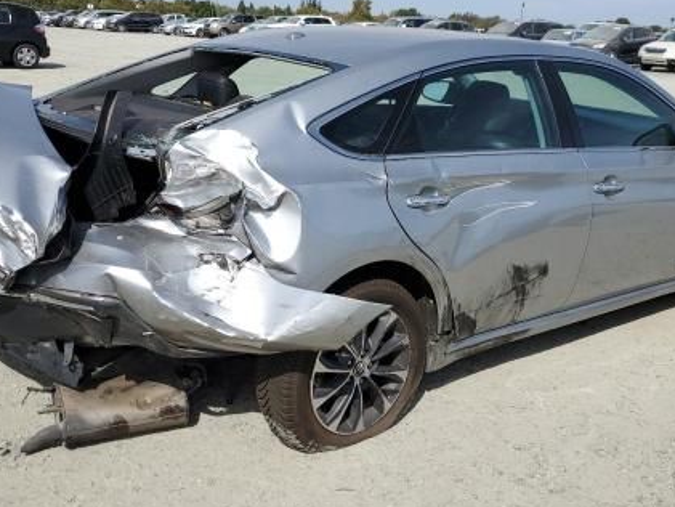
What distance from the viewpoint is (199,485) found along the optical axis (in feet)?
10.8

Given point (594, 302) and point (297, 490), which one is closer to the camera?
point (297, 490)

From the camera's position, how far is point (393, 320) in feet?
11.5

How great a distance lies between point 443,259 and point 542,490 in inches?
38.9

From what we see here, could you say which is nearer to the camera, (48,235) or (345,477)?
(48,235)

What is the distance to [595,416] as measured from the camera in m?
3.98

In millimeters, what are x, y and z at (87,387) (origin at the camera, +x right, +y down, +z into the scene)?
(-1048, 560, 3639)

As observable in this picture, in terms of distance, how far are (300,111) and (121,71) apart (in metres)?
1.72

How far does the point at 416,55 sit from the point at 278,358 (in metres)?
1.45

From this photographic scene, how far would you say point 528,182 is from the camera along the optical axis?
12.8ft

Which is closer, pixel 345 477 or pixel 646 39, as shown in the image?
pixel 345 477

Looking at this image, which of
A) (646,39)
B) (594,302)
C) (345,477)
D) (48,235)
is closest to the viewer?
(48,235)

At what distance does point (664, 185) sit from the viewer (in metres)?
4.62

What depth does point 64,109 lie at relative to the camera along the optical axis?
4.11 metres

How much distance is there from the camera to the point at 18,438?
11.6 ft

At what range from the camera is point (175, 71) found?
4539 millimetres

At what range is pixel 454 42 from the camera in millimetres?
3975

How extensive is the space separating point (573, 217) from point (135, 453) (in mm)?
2240

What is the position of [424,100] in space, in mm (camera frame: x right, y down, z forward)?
(369, -654, 3657)

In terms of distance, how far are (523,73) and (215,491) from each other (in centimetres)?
236

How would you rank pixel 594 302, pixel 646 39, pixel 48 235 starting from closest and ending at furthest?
1. pixel 48 235
2. pixel 594 302
3. pixel 646 39

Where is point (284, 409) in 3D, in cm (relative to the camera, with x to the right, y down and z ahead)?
(-20, 60, 335)

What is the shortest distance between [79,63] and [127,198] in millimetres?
21240
